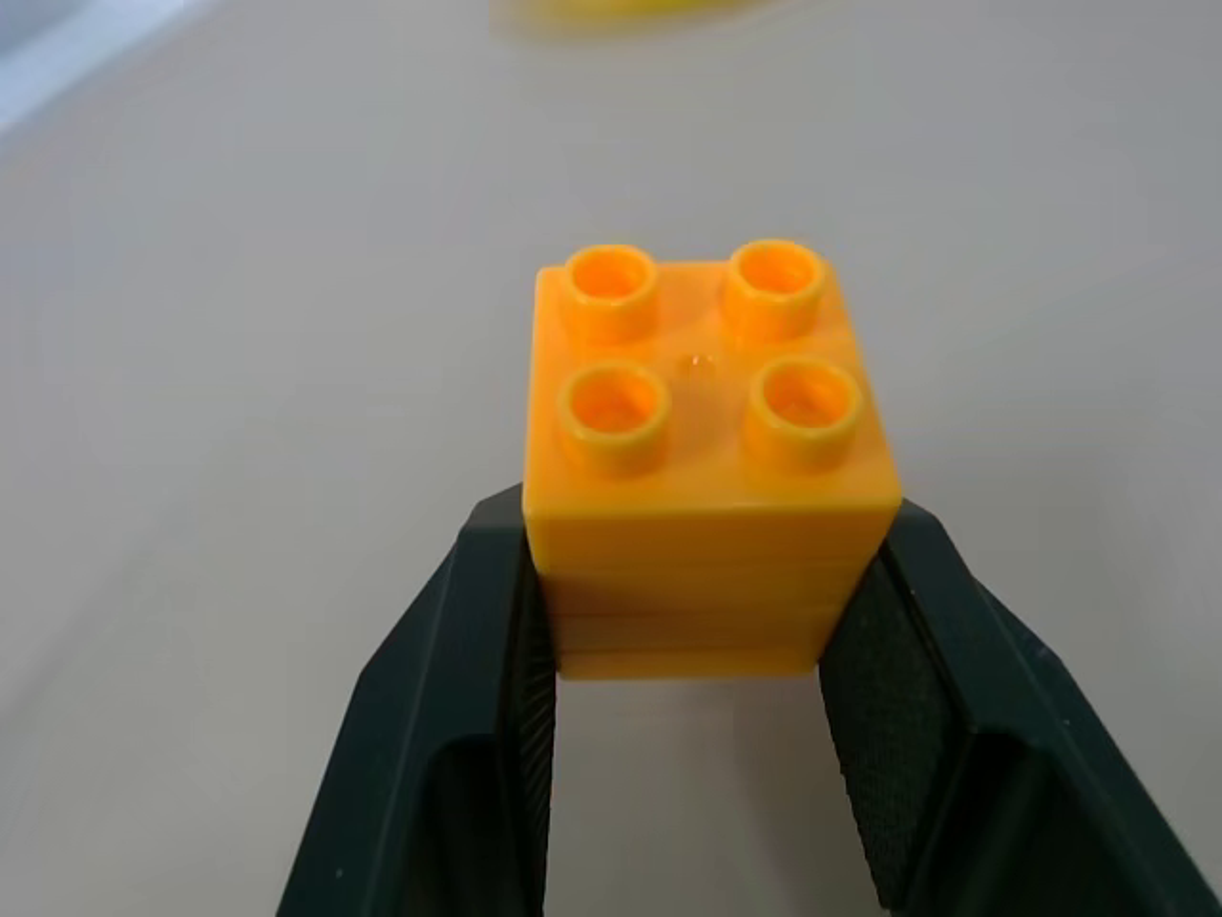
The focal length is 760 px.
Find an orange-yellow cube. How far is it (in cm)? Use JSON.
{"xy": [711, 495], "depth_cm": 6.6}
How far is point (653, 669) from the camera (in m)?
0.083
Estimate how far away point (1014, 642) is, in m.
0.062
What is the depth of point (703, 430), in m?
0.069
